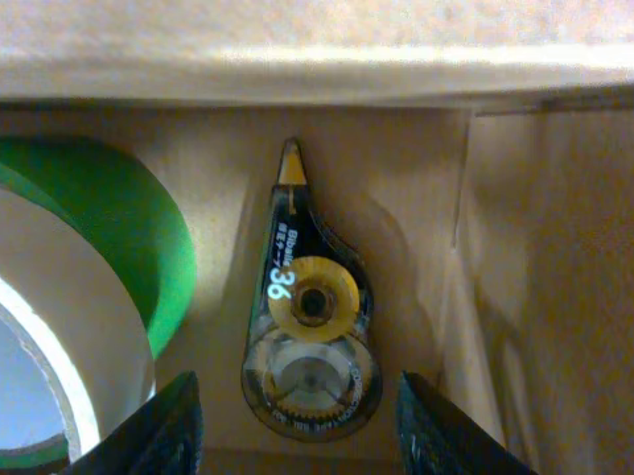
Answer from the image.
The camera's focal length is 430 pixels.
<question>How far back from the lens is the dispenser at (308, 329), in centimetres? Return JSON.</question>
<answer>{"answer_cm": 14.4}</answer>
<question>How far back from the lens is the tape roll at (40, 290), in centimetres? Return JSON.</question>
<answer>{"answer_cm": 8.0}</answer>
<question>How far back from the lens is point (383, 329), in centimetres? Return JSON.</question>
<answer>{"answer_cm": 15.2}</answer>
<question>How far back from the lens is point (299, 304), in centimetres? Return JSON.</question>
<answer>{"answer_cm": 14.2}</answer>
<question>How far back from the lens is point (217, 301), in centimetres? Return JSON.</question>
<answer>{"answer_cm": 15.4}</answer>
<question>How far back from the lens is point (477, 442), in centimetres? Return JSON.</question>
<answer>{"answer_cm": 6.4}</answer>
